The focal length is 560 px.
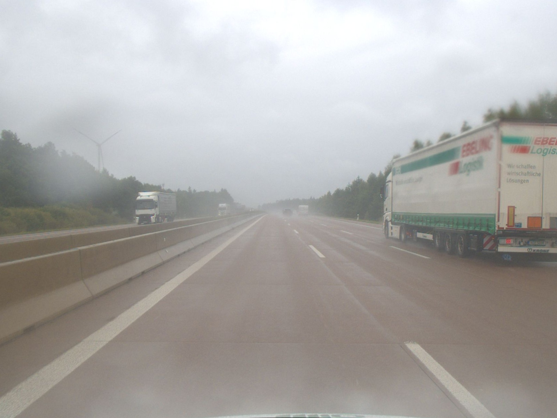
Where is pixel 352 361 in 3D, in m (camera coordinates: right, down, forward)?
(0.77, 1.51, 5.84)

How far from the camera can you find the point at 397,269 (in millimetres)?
14360

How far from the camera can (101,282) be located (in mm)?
10035

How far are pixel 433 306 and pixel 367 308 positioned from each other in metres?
1.17

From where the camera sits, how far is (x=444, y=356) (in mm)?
5827

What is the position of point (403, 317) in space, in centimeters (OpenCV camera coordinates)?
(185, 152, 827)

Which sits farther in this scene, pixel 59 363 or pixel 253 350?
pixel 253 350

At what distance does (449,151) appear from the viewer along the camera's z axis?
20.3m

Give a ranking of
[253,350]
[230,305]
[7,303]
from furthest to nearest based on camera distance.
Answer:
1. [230,305]
2. [7,303]
3. [253,350]

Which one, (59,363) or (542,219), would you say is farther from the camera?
(542,219)

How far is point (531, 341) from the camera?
6653 mm

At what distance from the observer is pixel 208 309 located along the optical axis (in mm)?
8624

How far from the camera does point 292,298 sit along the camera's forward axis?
966 centimetres

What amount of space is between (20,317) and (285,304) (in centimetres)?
406

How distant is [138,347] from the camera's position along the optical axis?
635cm

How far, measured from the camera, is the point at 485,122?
48.4ft

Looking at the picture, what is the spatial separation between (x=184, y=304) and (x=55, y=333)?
241 cm

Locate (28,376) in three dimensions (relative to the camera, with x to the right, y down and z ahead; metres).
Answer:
(-2.27, 1.45, 5.17)

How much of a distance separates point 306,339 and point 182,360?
1.61 meters

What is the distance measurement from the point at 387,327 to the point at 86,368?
3.89 meters

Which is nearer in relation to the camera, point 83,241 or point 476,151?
point 476,151

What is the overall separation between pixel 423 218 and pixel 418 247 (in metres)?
2.31

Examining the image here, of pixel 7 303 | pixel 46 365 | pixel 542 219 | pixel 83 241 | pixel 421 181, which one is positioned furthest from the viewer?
pixel 421 181
